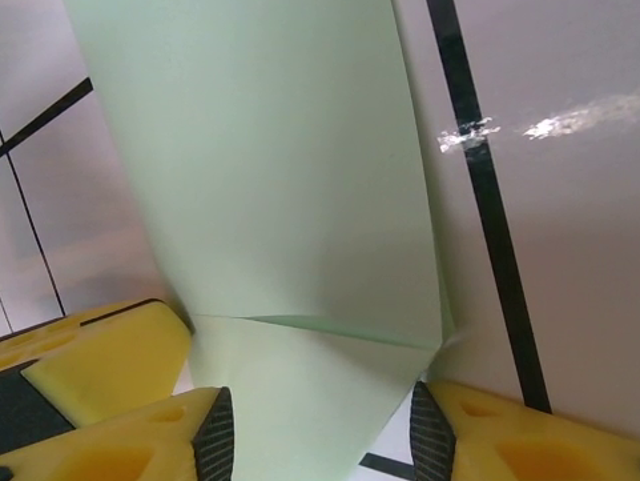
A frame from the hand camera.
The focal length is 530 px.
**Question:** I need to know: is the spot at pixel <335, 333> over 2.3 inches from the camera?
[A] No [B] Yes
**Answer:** B

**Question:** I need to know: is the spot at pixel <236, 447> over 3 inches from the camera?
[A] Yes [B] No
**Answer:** A

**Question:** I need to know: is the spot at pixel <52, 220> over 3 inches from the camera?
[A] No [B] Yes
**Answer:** B

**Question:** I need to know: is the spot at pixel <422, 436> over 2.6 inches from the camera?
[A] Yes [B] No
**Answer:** A

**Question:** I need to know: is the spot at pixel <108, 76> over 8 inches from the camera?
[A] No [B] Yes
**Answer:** A

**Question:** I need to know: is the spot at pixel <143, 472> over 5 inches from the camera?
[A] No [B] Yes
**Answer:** A

